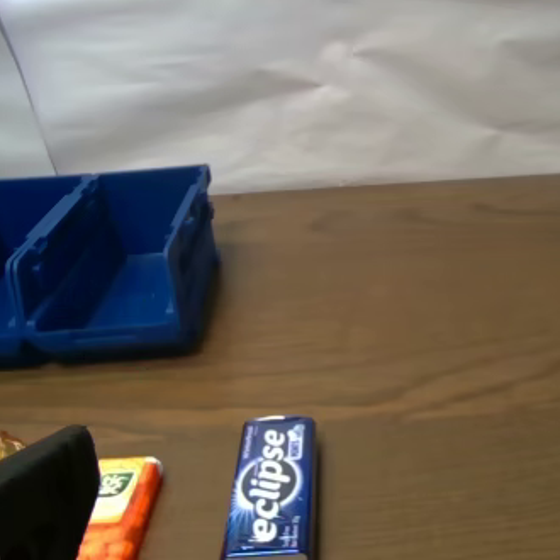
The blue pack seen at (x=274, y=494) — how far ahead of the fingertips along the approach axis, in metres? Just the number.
0.10
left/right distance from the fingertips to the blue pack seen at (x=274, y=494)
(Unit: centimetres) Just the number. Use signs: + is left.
4
